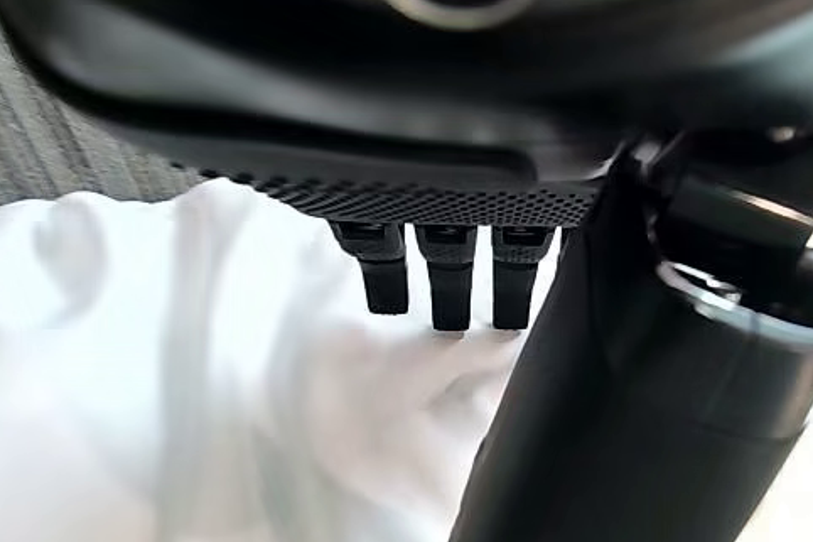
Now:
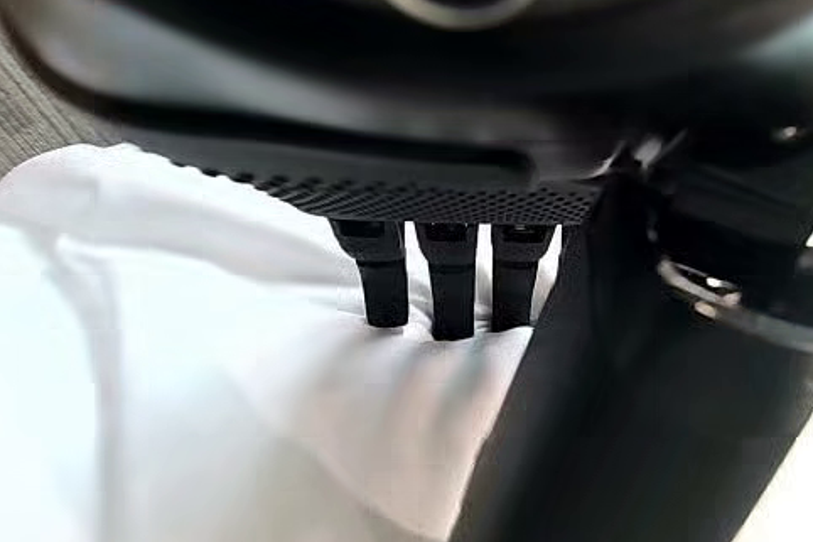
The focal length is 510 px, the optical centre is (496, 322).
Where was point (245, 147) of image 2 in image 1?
on the gripper
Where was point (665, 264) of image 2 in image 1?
on the gripper
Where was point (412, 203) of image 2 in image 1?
on the gripper
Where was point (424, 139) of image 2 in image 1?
on the gripper
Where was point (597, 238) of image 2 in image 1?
on the gripper
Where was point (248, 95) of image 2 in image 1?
on the gripper
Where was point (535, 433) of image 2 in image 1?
on the gripper
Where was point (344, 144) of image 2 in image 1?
on the gripper
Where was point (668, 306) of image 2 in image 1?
on the gripper
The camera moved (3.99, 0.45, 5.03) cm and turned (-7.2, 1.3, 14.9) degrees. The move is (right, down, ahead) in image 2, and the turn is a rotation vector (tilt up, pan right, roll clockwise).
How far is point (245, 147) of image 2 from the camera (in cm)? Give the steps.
Same point in image 1: it moves with the camera, so can't triangulate
Depth ≈ 6.6 cm
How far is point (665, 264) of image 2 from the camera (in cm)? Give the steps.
Same point in image 1: it moves with the camera, so can't triangulate
Depth ≈ 7.3 cm
